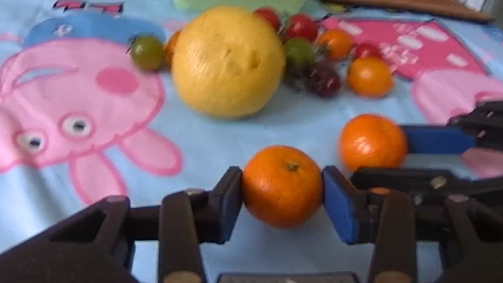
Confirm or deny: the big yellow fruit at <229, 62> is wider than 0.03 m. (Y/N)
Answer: Y
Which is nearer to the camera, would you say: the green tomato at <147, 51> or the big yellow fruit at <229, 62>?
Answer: the big yellow fruit
